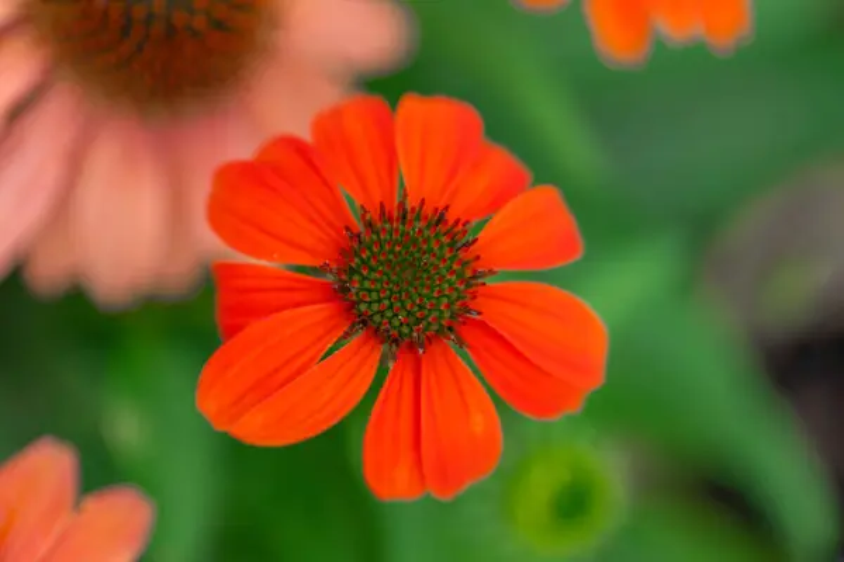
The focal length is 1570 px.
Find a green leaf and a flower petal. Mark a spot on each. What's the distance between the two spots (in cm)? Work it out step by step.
Green leaf: pixel (716, 416), depth ≈ 40.1 cm
Flower petal: pixel (121, 212), depth ≈ 32.7 cm
Difference in the image plane ≈ 14.6 cm
Depth difference = 40.1 - 32.7 = 7.4 cm
Total distance = √(difference in the image plane² + depth difference²) = √(14.6² + 7.4²) = 16.4 cm
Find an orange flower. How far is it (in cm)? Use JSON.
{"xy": [394, 294], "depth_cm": 23.9}
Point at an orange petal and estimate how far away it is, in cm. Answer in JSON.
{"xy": [456, 425], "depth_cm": 23.7}
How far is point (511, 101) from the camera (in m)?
0.369
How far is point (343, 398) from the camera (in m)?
0.235
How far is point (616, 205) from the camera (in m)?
0.378
